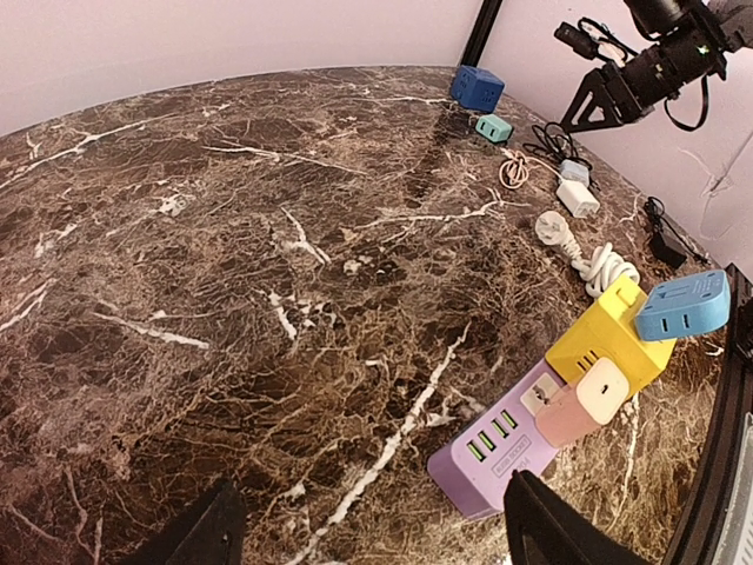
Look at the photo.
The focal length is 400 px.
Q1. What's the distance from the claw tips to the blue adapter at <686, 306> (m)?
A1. 0.18 m from the fingertips.

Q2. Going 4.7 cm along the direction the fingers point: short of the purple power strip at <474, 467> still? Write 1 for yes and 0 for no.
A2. 1

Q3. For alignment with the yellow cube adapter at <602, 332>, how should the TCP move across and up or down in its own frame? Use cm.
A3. To line the gripper up with the yellow cube adapter at <602, 332> in its own frame, it should move 13 cm to the right and 2 cm down.

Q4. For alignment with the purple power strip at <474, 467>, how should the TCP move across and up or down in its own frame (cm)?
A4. The in-plane displacement from the gripper axis to the purple power strip at <474, 467> amounts to 5 cm to the right and 8 cm down.

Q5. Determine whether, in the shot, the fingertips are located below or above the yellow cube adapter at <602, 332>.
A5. In the shot, the fingertips are below the yellow cube adapter at <602, 332>.

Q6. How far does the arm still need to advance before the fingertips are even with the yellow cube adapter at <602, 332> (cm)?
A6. 11 cm forward.

